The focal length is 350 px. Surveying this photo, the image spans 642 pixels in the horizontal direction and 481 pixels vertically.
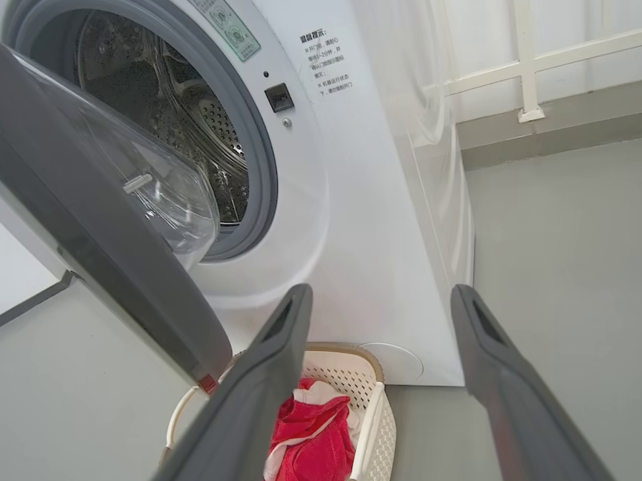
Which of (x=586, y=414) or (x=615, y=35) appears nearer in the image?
(x=586, y=414)

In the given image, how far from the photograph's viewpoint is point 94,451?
77.6 centimetres

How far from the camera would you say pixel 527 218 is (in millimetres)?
812

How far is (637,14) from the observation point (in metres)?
0.883

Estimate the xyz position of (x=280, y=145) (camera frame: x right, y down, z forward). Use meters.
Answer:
(-0.041, -0.098, 0.382)

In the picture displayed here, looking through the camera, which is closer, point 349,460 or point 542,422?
point 542,422

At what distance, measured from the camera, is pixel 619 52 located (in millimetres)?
993

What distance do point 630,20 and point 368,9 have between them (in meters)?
1.117

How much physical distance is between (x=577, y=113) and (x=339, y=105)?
107.6 cm

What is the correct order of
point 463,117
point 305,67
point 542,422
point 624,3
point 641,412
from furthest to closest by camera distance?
1. point 463,117
2. point 624,3
3. point 641,412
4. point 305,67
5. point 542,422

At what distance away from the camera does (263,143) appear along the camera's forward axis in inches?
15.20

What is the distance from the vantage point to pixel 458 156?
706 mm

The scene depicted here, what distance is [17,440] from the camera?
0.924m

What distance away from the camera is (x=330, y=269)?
434 millimetres

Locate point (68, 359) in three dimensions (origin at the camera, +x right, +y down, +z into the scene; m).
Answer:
(-0.790, 0.378, 1.176)

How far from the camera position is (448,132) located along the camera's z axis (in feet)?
1.989

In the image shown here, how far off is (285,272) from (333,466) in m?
0.273

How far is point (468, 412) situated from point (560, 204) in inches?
23.81

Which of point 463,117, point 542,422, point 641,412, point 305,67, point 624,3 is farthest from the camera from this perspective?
point 463,117

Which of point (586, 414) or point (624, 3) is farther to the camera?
point (624, 3)

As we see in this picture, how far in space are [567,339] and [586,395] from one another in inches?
4.17

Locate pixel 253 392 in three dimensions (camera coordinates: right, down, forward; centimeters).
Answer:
(-1.4, 3.2, 7.4)

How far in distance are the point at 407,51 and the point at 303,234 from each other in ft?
0.787
